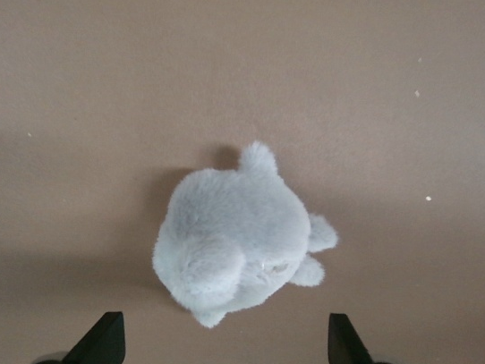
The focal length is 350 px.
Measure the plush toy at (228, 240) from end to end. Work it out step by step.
Actual size ≈ 8.9 cm
Opposite edges: (157, 276), (302, 205)
Size in pixels = √((302 − 157)² + (276 − 205)²) = 161 px
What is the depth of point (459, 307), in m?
0.313
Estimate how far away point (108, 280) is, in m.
0.217
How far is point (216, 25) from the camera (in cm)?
21.1
